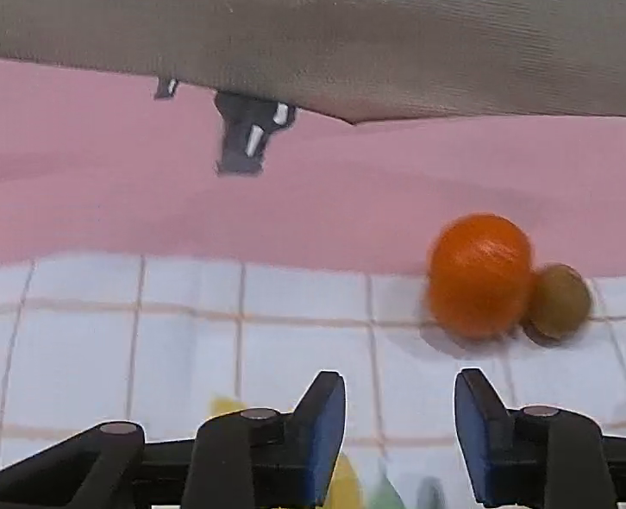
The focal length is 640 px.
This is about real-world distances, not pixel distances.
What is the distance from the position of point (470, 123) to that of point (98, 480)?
0.869 feet

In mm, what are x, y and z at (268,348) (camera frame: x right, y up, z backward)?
(-16, -34, -230)

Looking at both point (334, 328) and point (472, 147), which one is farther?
point (472, 147)

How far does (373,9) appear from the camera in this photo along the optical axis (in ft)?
1.02

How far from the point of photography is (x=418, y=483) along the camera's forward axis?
201 mm

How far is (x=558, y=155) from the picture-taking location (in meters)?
0.30

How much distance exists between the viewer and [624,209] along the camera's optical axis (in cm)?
28.1

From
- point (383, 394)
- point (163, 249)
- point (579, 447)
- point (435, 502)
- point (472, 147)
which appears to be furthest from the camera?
point (472, 147)

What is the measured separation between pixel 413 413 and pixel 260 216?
98mm

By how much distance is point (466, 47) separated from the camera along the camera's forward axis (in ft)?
1.05

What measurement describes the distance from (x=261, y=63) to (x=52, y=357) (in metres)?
0.19

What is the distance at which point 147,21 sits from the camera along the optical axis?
0.32 meters

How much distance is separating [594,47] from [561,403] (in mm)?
204

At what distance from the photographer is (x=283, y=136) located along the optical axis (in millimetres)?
297

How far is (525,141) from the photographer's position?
0.30 metres

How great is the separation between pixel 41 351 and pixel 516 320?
176mm

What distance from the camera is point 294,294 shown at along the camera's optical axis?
24.3 centimetres

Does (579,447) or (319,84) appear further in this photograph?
(319,84)

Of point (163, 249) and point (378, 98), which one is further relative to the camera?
point (378, 98)

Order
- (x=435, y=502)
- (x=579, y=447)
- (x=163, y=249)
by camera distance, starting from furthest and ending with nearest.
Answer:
(x=163, y=249) > (x=435, y=502) > (x=579, y=447)

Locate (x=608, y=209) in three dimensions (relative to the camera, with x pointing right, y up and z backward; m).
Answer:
(0.139, 0.021, -0.281)

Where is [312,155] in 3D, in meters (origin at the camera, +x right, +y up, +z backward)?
(-0.001, 0.043, -0.281)
